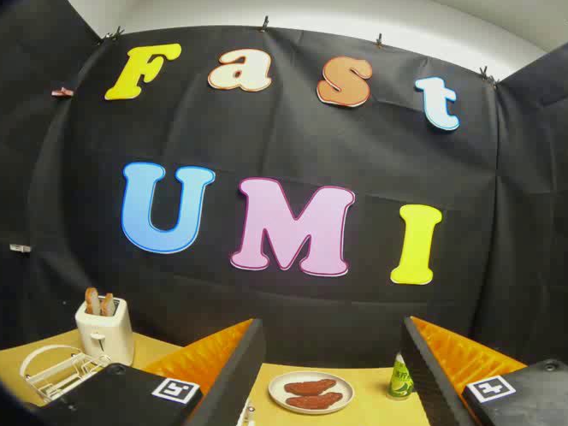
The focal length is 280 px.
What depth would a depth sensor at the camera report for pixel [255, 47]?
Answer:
88 cm
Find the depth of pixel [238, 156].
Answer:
82 cm
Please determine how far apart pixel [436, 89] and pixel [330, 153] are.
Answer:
56 cm
